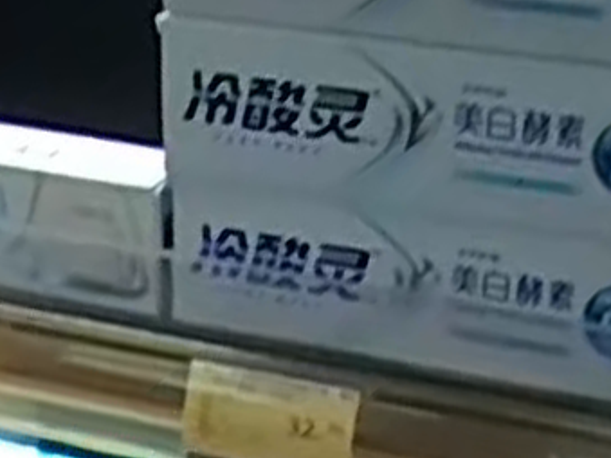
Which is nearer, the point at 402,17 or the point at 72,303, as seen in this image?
the point at 402,17

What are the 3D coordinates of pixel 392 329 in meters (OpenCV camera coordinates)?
(0.031, 0.036, 0.500)

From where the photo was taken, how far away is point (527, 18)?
17.13 inches

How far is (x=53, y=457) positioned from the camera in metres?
0.634

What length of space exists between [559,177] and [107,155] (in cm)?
18.2

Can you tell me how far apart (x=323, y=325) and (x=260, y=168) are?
6.2cm

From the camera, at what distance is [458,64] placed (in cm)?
45.0

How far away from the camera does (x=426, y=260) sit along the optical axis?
487 millimetres

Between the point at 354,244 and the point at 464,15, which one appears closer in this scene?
the point at 464,15

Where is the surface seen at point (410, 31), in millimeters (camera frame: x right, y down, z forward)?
(34, -64, 452)

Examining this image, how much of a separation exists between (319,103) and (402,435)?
124 millimetres

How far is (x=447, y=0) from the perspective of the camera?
1.456 feet

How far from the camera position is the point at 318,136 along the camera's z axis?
0.480 m

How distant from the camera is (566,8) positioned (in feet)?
1.406

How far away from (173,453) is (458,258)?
0.443ft

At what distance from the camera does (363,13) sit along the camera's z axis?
457 mm

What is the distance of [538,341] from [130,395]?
0.523ft

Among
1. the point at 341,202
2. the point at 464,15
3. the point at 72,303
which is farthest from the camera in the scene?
the point at 72,303

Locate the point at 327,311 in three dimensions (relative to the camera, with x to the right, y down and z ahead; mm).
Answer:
(8, 30, 507)

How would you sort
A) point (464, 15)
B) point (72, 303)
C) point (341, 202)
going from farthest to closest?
point (72, 303), point (341, 202), point (464, 15)

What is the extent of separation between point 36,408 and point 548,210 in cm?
22.1

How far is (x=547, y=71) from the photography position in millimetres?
440

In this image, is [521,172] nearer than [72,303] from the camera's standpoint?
Yes
